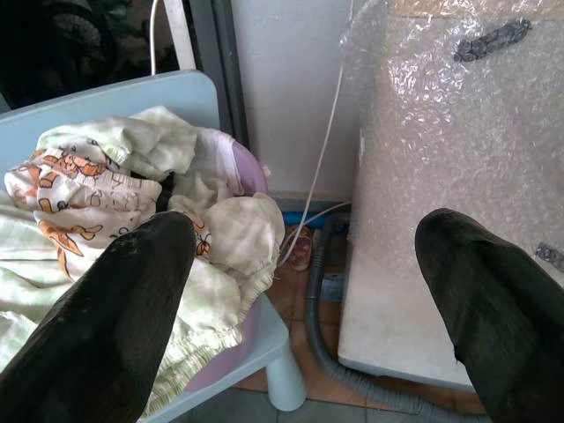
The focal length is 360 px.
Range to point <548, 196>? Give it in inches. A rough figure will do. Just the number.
14
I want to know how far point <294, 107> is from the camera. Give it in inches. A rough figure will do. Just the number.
38
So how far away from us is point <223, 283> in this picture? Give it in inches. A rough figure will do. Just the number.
12
